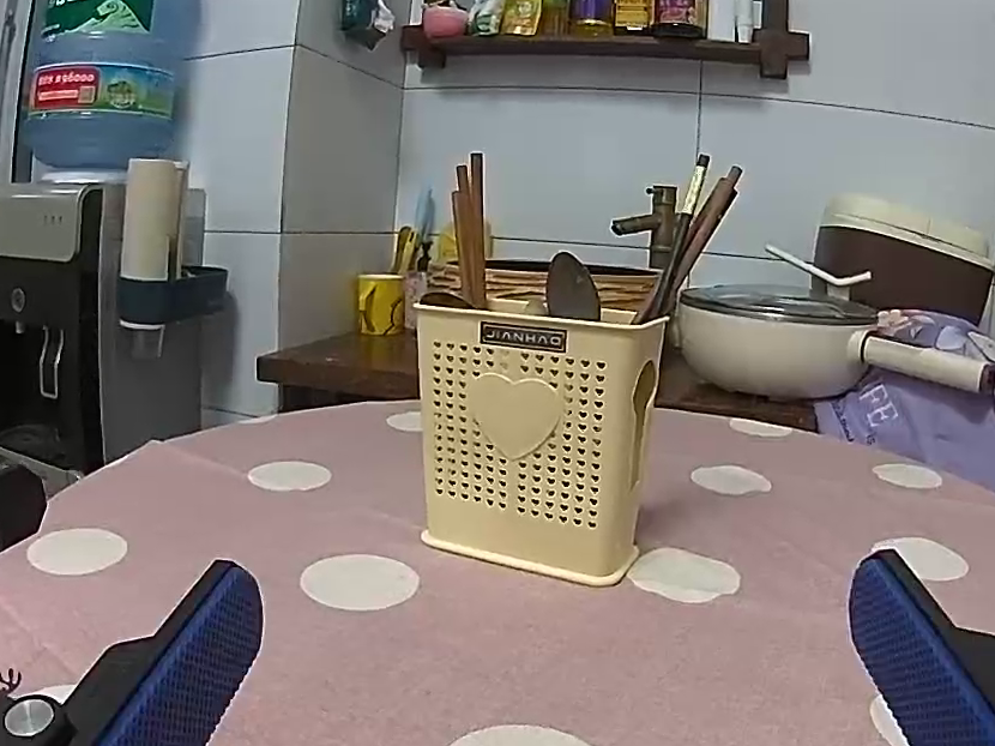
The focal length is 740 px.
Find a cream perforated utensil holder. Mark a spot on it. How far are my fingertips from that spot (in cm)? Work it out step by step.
Where the fingertips would meet: pixel (564, 554), depth ≈ 12.9 cm
Cream perforated utensil holder: pixel (535, 411), depth ≈ 41.4 cm
Forward = object depth - fingertip depth = 41.4 - 12.9 = 28.5 cm
Right of the fingertips ≈ -1.4 cm
Down from the fingertips ≈ -0.2 cm
Straight-line distance = √(forward² + right² + down²) = √(28.5² + (-1.4)² + (-0.2)²) = 28.5 cm
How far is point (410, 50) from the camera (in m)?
1.395
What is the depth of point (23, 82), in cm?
98.7
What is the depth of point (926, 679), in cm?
8.3
